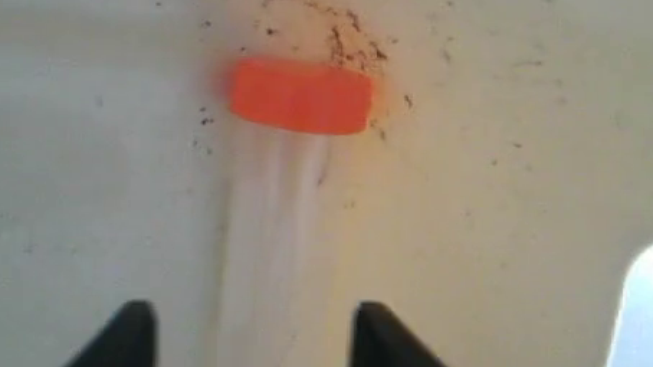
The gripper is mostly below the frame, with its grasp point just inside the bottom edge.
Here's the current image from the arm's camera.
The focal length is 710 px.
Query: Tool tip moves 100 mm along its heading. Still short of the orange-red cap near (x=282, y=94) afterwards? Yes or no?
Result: no
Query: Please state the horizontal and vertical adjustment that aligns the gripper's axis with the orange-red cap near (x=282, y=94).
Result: right 6 mm, up 30 mm
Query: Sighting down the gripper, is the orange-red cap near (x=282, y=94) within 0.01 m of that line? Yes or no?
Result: no
